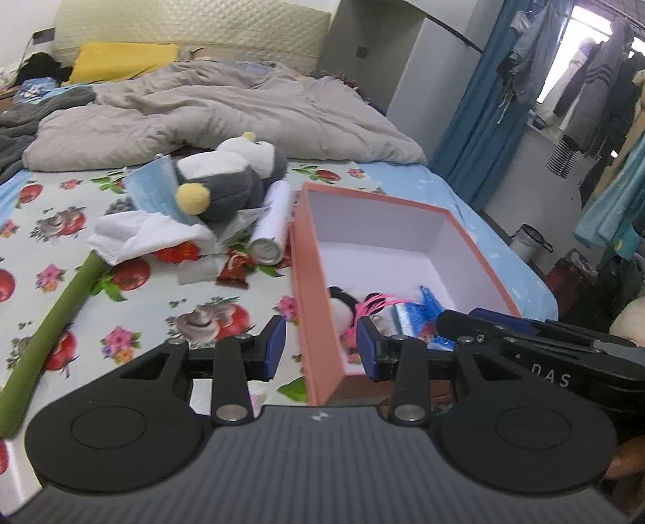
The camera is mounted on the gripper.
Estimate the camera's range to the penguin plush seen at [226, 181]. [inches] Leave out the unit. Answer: 18
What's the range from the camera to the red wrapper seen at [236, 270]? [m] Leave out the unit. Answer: 0.44
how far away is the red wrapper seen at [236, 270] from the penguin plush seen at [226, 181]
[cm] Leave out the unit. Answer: 14
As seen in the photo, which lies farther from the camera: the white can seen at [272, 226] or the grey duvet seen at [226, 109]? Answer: grey duvet
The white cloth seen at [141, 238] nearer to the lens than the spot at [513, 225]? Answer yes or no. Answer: Yes.
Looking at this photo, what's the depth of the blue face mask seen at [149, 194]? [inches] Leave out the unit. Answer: 17
